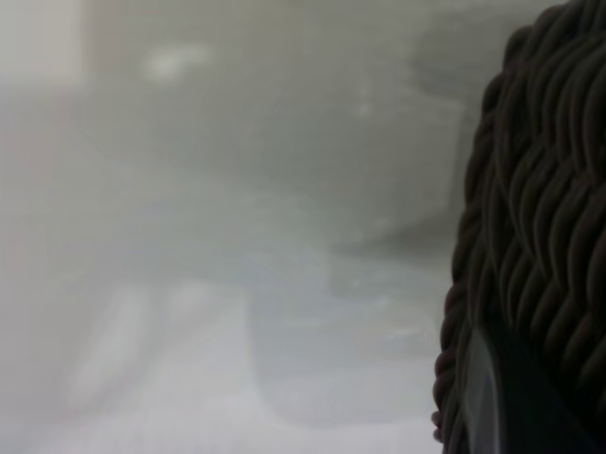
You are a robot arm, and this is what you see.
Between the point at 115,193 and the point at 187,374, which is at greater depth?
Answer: the point at 187,374
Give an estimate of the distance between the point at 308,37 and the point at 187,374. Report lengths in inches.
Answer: approximately 5.3 in
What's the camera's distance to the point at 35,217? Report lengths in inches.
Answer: approximately 7.5 in
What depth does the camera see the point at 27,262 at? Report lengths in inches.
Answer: approximately 7.7 in
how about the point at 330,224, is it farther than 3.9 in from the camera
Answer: yep
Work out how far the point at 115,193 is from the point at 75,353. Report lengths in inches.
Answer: approximately 2.4 in
